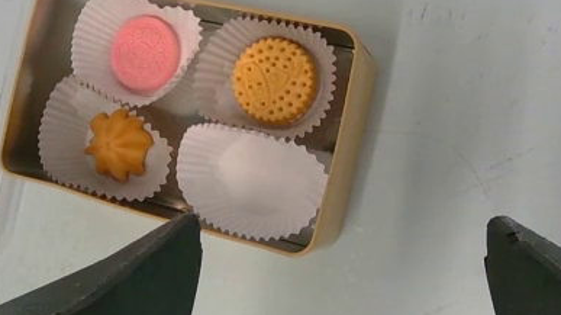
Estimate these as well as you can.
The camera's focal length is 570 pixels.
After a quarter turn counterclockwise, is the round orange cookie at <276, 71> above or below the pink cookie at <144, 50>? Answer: above
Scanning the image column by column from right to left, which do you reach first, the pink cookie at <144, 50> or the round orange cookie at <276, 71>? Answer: the round orange cookie
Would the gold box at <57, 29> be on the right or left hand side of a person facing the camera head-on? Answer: right
